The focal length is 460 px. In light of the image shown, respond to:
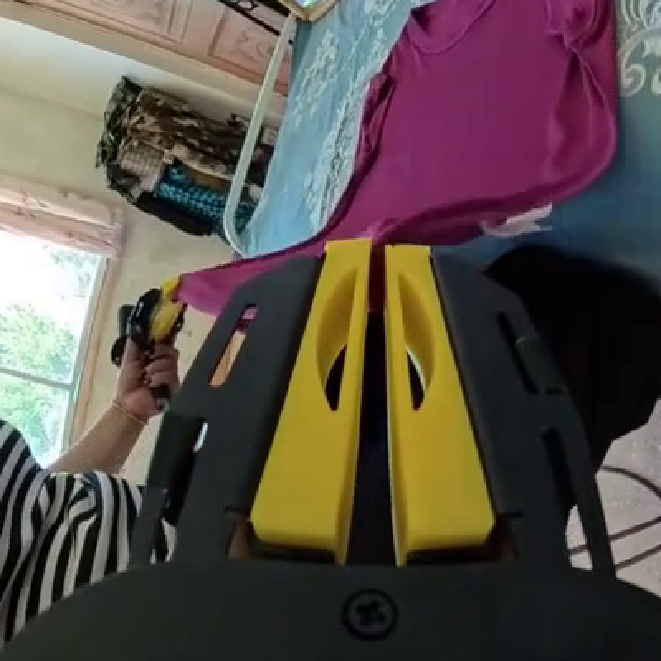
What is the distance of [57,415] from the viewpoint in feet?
10.882

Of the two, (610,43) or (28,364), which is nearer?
(610,43)

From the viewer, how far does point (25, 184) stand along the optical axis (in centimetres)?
280.0

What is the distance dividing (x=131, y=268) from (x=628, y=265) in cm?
333.3

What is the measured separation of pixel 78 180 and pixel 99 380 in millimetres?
1468

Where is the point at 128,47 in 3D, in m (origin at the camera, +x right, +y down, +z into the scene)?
(-1.137, -1.482, 2.082)

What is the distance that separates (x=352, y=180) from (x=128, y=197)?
226.5cm

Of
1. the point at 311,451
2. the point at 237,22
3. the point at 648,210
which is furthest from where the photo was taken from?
the point at 237,22

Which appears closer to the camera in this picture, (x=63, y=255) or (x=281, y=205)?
(x=281, y=205)

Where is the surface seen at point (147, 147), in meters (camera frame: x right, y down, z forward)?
(-1.057, -1.000, 2.394)

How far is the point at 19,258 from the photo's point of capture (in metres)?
2.995

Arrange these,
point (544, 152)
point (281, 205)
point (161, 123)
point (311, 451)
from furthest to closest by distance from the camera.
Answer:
point (161, 123) > point (281, 205) > point (544, 152) > point (311, 451)

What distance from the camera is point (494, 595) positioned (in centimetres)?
5.1

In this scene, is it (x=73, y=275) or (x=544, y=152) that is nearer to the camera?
(x=544, y=152)

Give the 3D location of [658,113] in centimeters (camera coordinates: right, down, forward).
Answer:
(26.4, -16.6, 28.6)

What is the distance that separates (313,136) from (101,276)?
2.610 m

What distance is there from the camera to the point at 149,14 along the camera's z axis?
180.9 cm

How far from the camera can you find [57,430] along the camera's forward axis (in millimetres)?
3333

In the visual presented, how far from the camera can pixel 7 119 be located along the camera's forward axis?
269.7cm

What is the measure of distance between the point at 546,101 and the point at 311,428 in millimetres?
467

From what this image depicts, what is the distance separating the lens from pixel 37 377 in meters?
3.216

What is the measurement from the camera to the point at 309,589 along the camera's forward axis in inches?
2.08

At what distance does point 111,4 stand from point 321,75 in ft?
4.800
